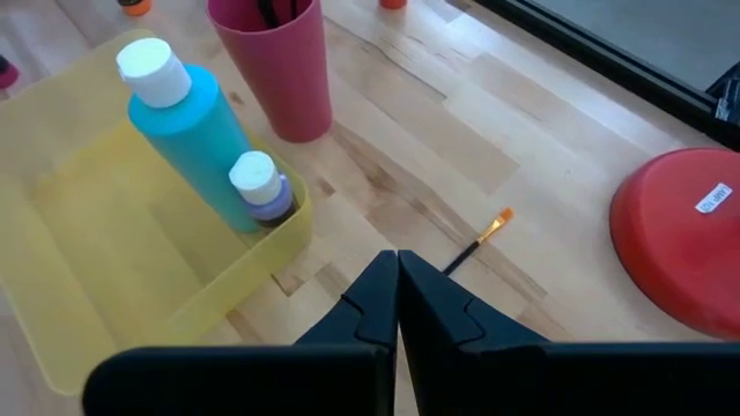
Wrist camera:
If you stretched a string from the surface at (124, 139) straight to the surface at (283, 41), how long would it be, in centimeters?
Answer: 23 cm
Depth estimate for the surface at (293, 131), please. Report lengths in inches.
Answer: 13 in
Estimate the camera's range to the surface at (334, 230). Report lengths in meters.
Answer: 0.31 m
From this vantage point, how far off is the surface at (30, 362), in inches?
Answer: 11 in
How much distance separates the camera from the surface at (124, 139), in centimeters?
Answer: 37 cm
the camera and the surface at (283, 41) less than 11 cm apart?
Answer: no
